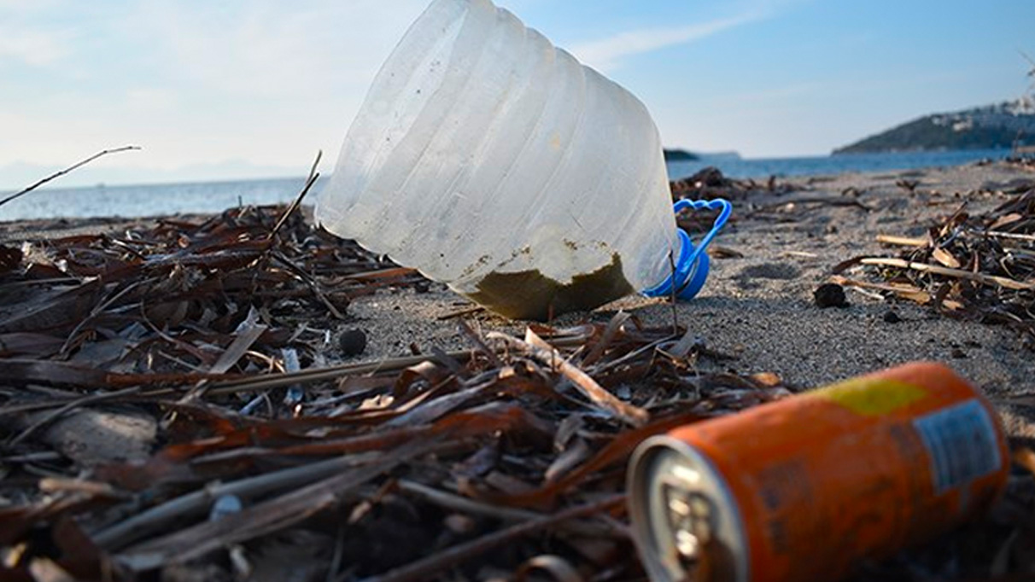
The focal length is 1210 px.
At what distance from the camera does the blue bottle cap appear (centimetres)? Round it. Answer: 78
